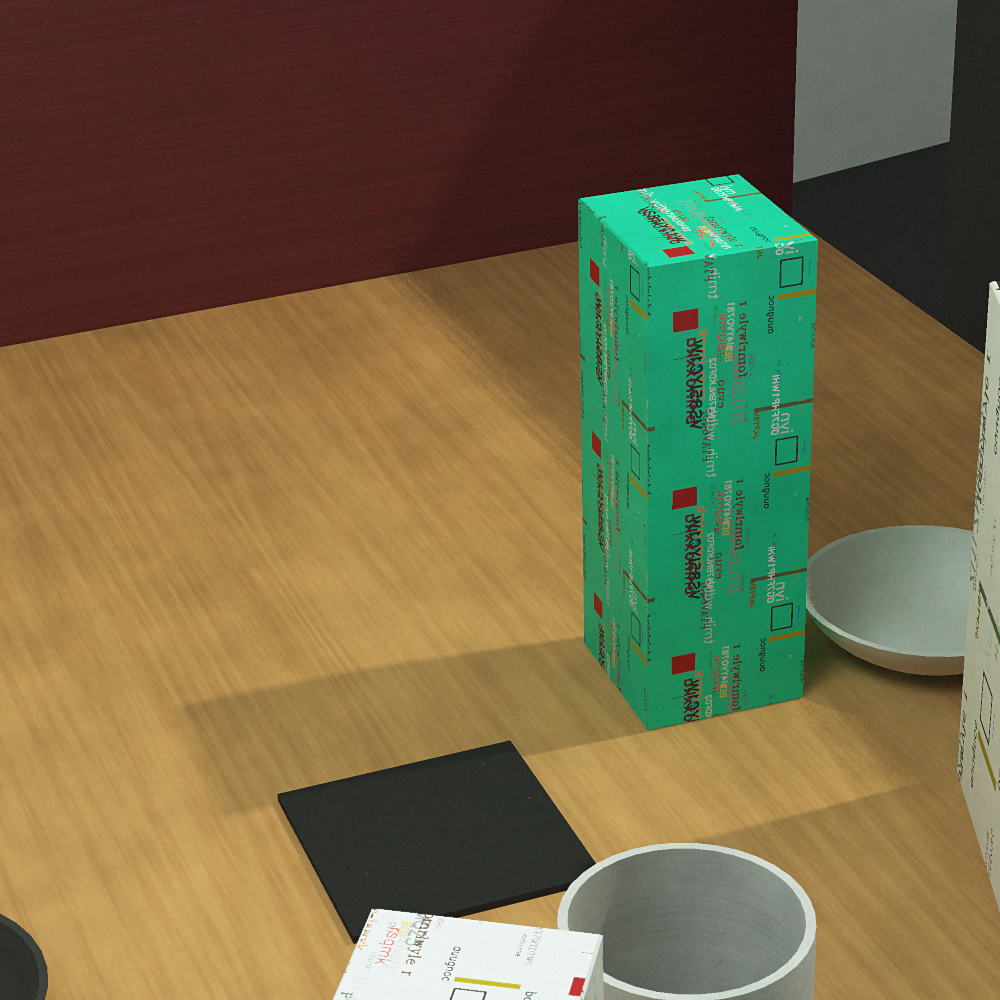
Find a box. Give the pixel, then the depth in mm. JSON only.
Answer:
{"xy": [696, 445], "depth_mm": 992}

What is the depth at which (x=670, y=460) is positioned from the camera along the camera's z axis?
99.1 cm

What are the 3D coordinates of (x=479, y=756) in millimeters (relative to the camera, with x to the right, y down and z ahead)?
(-8, 102, 1027)

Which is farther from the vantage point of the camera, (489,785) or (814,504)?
(814,504)

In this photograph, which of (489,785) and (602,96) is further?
(602,96)

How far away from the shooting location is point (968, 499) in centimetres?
121.3

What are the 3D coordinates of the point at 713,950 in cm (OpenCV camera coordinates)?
(6.8, 14.3, 82.2)

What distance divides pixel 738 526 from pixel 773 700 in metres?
0.086

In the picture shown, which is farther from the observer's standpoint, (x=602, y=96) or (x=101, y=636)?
(x=602, y=96)

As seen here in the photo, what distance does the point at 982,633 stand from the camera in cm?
95.1

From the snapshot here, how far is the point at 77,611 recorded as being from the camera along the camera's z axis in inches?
45.02

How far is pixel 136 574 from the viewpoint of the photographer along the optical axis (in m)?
1.171

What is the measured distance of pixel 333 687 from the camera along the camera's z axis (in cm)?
108.2

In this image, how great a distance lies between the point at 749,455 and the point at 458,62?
495mm

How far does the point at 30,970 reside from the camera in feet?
2.898

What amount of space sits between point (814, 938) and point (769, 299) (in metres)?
0.292

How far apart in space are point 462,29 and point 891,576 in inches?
17.78

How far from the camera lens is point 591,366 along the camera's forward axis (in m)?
1.032

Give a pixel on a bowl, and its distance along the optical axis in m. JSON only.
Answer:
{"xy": [895, 596], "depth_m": 1.126}
